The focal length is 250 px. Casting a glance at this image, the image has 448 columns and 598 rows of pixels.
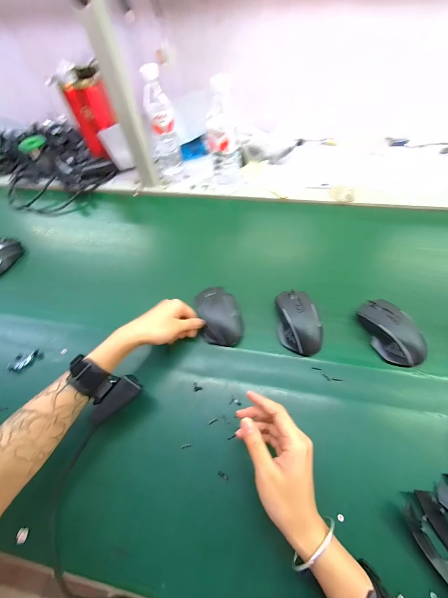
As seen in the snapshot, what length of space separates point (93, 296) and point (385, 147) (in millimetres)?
929

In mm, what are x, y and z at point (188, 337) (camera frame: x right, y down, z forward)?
(-61, 66, 425)

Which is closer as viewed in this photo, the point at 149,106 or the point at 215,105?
the point at 215,105

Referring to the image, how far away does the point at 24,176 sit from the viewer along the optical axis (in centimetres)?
72.6

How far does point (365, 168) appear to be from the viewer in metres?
0.716

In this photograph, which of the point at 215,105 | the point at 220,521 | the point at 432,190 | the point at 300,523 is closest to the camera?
the point at 300,523

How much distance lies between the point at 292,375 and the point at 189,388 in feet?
0.525

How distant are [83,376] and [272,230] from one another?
2.452 feet

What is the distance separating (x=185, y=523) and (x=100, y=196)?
739 mm

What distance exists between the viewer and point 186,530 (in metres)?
0.297

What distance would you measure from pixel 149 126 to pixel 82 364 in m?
0.586

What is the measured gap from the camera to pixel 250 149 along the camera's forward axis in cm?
70.7

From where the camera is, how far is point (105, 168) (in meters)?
0.699

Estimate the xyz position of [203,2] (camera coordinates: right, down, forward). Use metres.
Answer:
(-0.048, -0.675, 0.567)

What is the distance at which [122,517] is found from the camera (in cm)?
30.7

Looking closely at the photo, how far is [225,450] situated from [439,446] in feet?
0.935

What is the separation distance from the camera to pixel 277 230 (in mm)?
878

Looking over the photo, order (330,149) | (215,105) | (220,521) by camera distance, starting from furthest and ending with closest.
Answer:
(330,149), (215,105), (220,521)

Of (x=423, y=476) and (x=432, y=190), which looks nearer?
(x=423, y=476)

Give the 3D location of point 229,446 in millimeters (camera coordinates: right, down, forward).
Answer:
(8, 201, 340)

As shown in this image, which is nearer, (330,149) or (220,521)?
(220,521)

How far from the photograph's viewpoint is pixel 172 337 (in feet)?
1.264

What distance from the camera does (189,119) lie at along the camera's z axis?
2.398 ft
